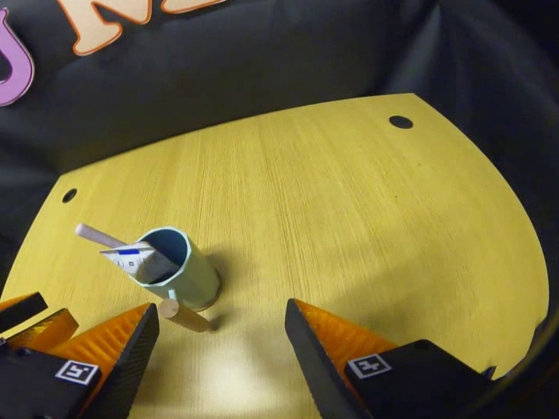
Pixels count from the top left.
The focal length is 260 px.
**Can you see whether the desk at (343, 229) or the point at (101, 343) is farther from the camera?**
desk at (343, 229)

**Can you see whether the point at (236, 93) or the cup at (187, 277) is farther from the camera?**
point at (236, 93)

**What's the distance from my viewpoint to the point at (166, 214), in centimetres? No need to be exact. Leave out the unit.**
41

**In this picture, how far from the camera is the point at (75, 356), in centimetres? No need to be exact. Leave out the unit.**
6

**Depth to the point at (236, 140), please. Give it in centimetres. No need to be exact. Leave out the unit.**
54

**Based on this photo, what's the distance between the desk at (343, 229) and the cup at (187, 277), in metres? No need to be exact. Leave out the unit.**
0.22

